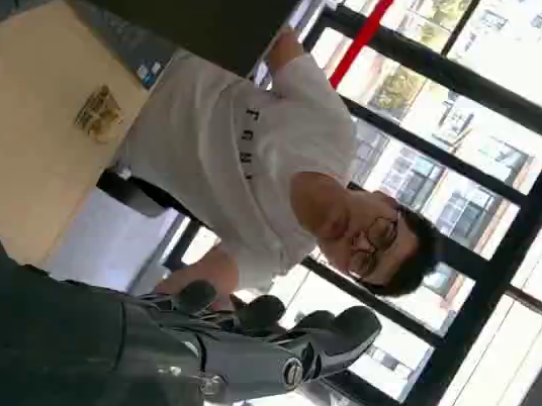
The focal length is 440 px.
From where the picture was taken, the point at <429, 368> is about 3333 mm away.
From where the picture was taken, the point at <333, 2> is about 3668 mm away.
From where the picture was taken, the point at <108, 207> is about 2466 mm away.
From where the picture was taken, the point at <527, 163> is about 3392 mm away.
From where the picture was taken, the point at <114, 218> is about 2603 mm away.
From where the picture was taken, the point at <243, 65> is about 384 mm away.
